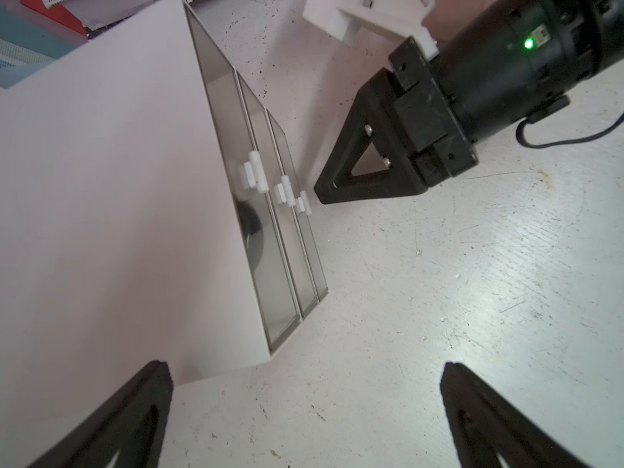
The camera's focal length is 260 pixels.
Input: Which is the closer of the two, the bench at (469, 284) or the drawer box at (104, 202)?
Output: The drawer box.
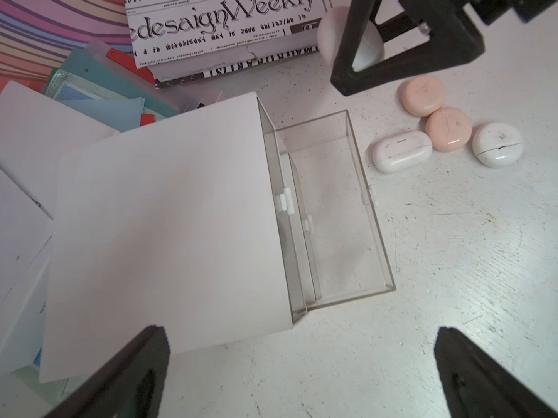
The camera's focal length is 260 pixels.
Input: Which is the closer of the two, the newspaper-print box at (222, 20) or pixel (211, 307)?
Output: Pixel (211, 307).
